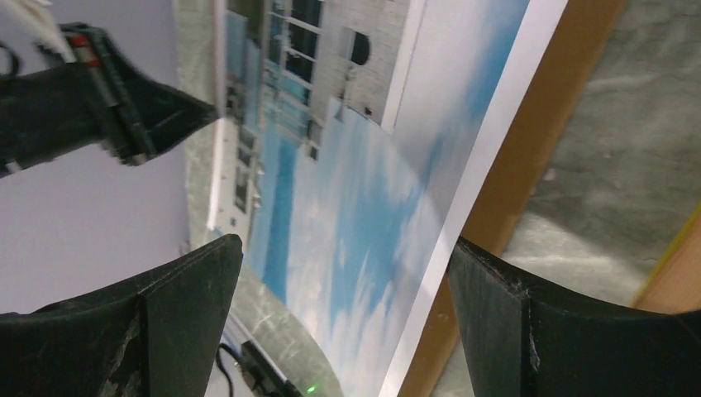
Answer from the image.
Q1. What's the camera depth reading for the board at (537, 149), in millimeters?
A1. It's about 154 mm away.

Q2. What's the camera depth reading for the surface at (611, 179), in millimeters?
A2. It's about 138 mm away.

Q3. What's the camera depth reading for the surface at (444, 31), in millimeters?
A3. It's about 169 mm away.

